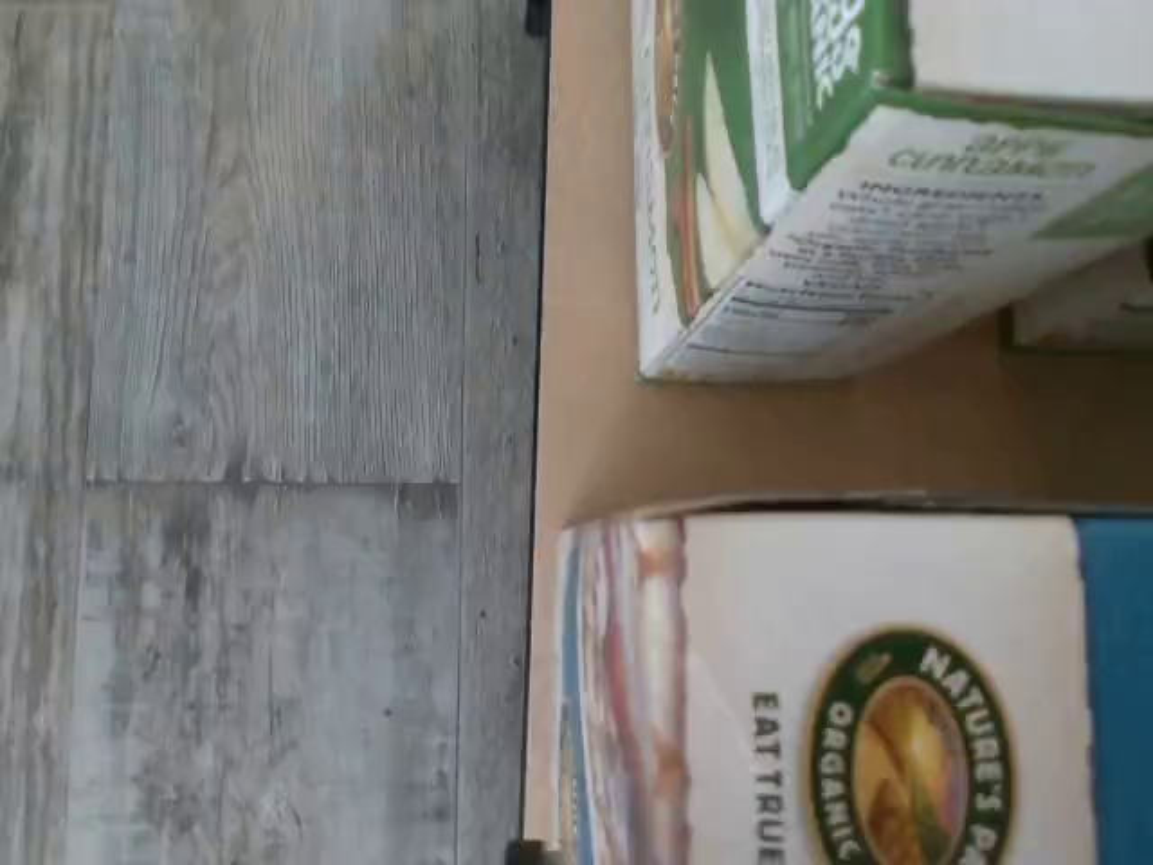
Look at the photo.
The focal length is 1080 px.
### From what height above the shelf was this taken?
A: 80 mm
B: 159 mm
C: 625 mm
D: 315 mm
D

